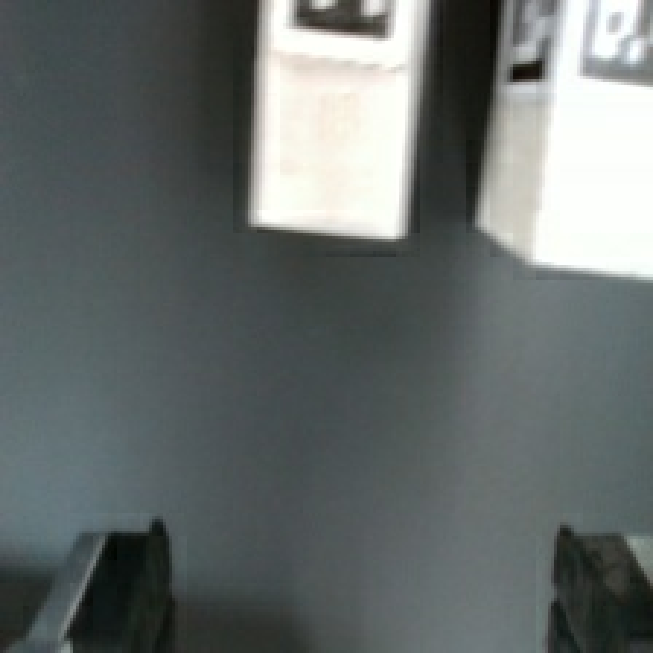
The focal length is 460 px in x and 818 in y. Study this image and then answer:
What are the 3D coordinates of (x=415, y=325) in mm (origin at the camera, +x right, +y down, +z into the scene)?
(24, 1, 128)

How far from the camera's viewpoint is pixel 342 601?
140mm

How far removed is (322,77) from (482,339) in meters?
0.067

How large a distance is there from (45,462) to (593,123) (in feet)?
0.468

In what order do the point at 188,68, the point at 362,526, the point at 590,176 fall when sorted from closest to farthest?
1. the point at 590,176
2. the point at 188,68
3. the point at 362,526

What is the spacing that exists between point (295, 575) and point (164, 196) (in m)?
0.071

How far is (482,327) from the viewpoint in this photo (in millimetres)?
130

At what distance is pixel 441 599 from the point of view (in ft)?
0.465

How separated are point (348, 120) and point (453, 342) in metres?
0.056

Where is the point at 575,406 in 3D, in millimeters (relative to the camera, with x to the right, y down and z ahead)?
(71, 14, 135)

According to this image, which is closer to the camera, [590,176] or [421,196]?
[590,176]

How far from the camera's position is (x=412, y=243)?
12.5 centimetres

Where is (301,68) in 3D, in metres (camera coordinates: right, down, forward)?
(-0.006, -0.028, 0.089)

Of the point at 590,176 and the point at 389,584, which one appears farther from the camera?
the point at 389,584

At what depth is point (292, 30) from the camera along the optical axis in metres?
0.088

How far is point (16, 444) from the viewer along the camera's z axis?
0.413 feet

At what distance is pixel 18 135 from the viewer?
115 mm

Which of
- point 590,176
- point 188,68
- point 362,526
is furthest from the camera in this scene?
point 362,526

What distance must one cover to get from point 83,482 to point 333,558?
0.236 ft

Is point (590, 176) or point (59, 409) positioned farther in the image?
point (59, 409)

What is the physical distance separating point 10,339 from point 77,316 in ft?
0.059

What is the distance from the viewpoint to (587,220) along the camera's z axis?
0.095 m

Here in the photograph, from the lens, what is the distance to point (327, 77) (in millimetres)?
90
